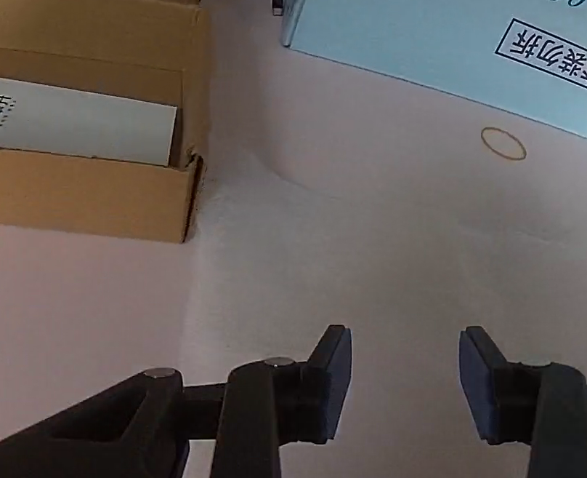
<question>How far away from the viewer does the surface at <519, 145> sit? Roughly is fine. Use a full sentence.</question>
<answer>The surface at <519, 145> has a depth from the camera of 424 mm.</answer>
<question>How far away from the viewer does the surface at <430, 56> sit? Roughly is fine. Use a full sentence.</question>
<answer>The surface at <430, 56> has a depth from the camera of 428 mm.</answer>
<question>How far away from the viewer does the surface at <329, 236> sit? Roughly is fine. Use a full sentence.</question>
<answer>The surface at <329, 236> has a depth from the camera of 289 mm.</answer>
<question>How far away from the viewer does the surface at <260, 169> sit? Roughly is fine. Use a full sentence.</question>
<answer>The surface at <260, 169> has a depth from the camera of 311 mm.</answer>
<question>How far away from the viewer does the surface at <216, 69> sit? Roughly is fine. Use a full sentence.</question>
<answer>The surface at <216, 69> has a depth from the camera of 375 mm.</answer>
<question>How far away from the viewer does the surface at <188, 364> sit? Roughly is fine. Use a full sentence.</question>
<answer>The surface at <188, 364> has a depth from the camera of 214 mm.</answer>
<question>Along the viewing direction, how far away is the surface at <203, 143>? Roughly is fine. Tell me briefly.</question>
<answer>The surface at <203, 143> sits 232 mm from the camera.</answer>
